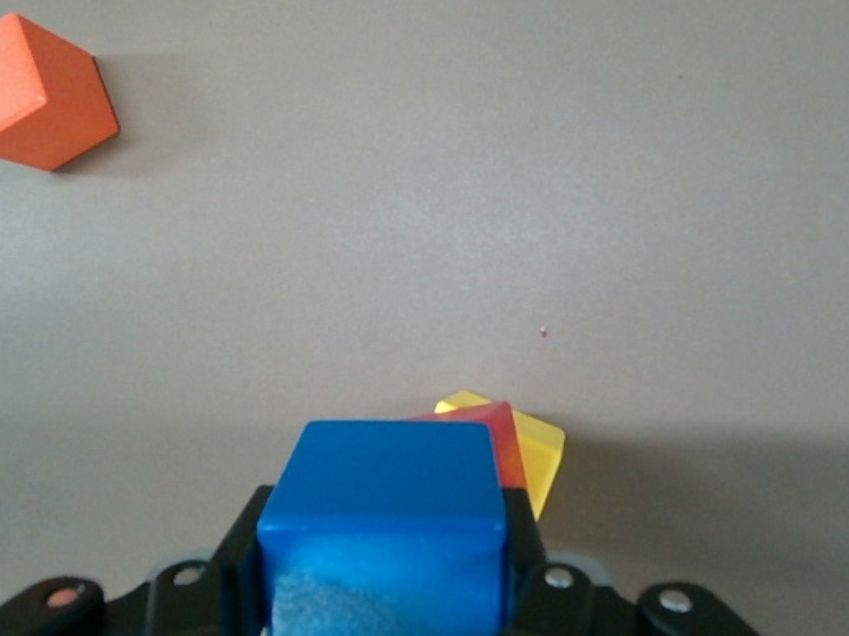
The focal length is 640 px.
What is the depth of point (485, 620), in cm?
12.6
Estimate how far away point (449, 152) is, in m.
0.297
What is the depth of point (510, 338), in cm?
28.6
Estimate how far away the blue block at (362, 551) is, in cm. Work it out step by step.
Actual span ≈ 4.7 cm
Endpoints: (262, 551), (503, 551)
Span in the image = 503 − 262 = 241 px
Depth = focal length × actual span / span in the image = 640 × 4.7 / 241 = 12.5 cm
